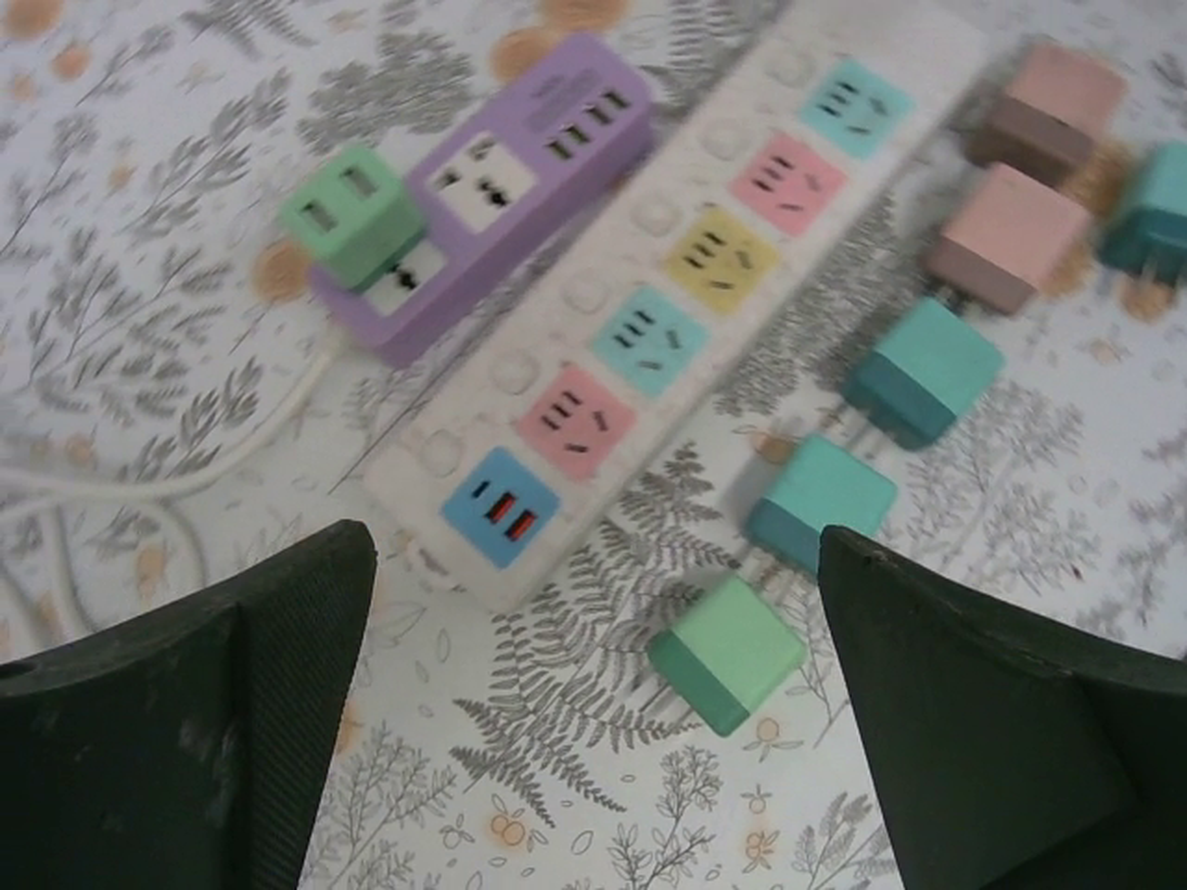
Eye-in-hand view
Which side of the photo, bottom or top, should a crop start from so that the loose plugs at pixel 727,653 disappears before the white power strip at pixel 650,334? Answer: Bottom
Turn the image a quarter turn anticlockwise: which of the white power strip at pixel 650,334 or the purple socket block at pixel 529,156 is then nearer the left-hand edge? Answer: The purple socket block
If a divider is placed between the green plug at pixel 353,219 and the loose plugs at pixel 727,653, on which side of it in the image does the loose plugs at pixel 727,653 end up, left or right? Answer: Right
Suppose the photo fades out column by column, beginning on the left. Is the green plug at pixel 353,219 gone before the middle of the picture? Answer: Yes
